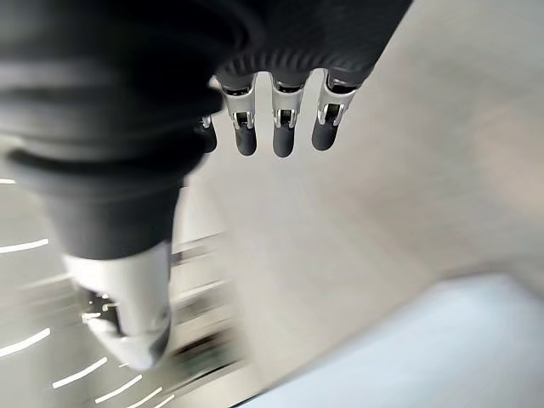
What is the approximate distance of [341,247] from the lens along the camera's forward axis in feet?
2.59

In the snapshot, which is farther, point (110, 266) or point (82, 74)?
point (110, 266)

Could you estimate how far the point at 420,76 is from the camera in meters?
0.64

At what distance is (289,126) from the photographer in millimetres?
153

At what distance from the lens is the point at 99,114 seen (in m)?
0.04

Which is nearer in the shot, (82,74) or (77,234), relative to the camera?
(82,74)

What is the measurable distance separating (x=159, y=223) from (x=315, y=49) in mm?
56

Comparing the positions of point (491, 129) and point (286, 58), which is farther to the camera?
point (491, 129)

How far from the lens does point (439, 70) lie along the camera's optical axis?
2.007 feet

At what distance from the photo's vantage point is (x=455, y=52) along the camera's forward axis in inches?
22.77

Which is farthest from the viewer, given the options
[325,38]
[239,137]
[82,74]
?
[239,137]

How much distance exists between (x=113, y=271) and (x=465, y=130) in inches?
30.00

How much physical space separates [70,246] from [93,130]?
0.105 ft

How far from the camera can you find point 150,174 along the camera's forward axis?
5.6 centimetres

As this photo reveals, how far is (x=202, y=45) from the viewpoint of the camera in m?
0.05

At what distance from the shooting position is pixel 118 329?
0.09 metres

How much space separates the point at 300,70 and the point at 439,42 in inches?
29.07

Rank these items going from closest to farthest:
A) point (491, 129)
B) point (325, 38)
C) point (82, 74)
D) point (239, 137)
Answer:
point (82, 74) → point (325, 38) → point (239, 137) → point (491, 129)

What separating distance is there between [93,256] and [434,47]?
79.5 centimetres

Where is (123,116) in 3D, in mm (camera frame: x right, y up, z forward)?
(-23, 17, 46)

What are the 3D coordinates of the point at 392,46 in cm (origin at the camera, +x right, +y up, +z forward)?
(33.1, 42.2, 66.9)

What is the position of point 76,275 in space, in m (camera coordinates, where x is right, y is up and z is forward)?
(-0.048, -0.016, 0.072)
